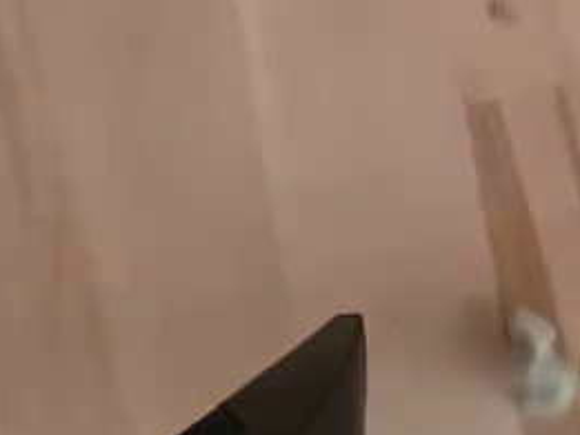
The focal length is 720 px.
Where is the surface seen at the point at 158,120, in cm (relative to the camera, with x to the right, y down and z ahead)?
(-2.7, -2.1, 16.4)

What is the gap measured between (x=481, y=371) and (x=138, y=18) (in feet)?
0.344

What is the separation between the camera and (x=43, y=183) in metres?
0.177

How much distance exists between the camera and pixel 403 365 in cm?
14.4

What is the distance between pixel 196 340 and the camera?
0.536ft

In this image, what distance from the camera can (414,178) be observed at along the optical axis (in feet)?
0.464

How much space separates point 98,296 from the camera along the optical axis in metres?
0.173

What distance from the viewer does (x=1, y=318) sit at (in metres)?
0.184

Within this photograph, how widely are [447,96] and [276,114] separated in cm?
3.6

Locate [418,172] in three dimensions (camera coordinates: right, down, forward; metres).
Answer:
(0.026, -0.009, 0.141)

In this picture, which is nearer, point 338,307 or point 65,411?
point 338,307

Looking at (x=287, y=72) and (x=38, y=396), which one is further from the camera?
(x=38, y=396)

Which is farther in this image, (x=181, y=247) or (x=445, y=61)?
(x=181, y=247)

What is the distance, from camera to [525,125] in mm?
132

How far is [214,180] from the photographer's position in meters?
0.159

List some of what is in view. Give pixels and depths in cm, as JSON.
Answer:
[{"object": "small pale trinket", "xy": [536, 360], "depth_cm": 13.3}]

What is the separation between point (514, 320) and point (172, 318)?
0.247ft
